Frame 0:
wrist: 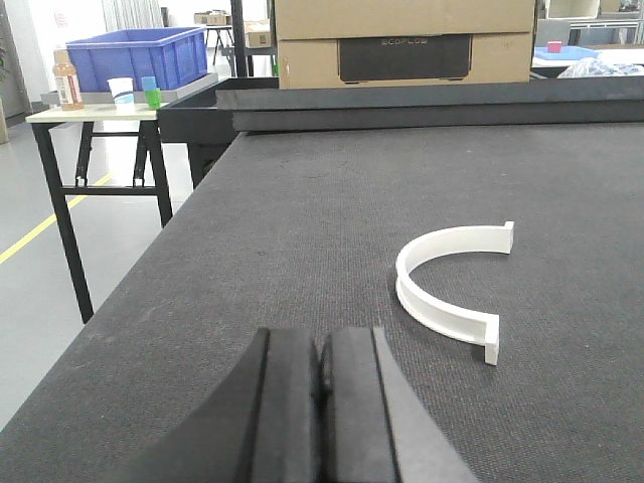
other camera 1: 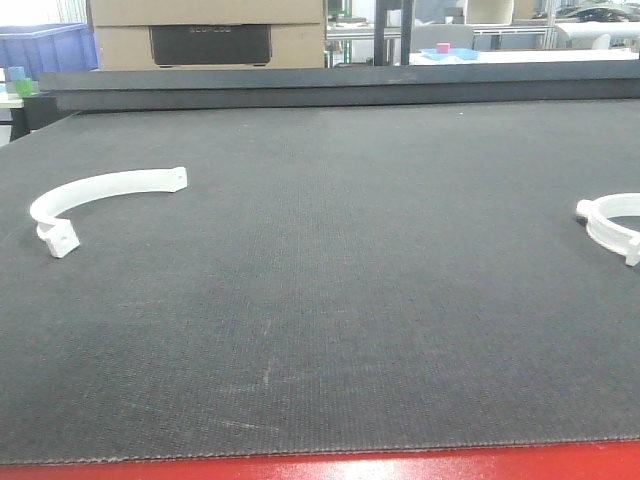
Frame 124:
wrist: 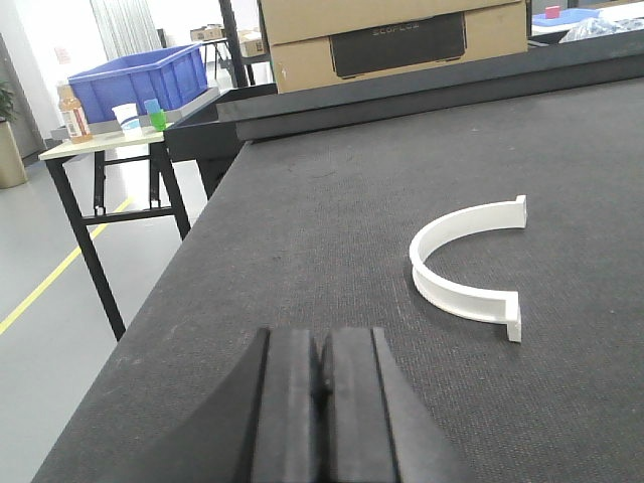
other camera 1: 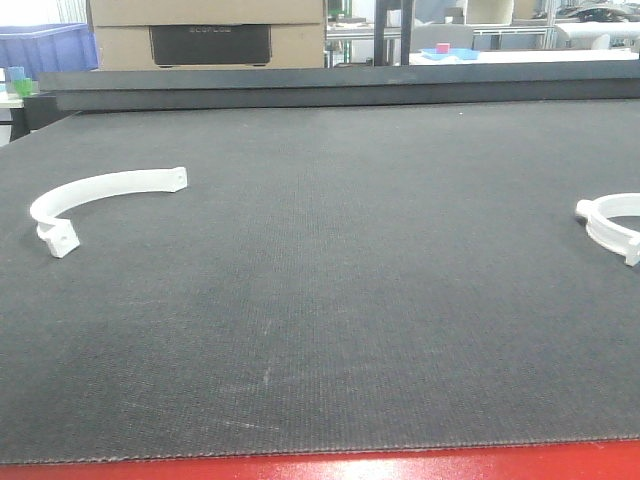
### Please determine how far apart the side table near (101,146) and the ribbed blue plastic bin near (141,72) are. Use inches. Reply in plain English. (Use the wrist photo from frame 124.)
About 11.1 inches apart.

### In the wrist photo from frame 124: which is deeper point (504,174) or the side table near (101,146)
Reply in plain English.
The side table near (101,146) is farther.

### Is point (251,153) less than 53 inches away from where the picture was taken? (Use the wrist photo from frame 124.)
yes

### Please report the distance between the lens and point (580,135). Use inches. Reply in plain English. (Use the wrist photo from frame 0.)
About 34.0 inches.

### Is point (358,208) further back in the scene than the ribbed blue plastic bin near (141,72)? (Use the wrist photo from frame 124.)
no

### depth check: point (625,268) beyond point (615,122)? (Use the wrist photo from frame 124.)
no

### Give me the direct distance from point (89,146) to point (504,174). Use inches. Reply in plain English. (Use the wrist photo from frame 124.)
roughly 55.4 inches

